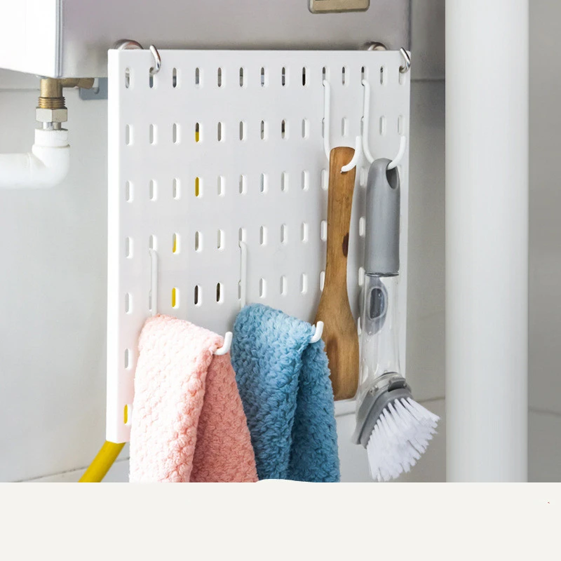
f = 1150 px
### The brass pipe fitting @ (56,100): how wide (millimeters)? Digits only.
32

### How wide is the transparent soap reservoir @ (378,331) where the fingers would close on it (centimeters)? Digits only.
3.7

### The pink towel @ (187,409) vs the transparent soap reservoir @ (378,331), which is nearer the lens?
pink towel

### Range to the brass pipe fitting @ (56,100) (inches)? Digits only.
42.3

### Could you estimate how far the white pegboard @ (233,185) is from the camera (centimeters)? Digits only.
109.3

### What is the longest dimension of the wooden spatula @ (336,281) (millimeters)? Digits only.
248

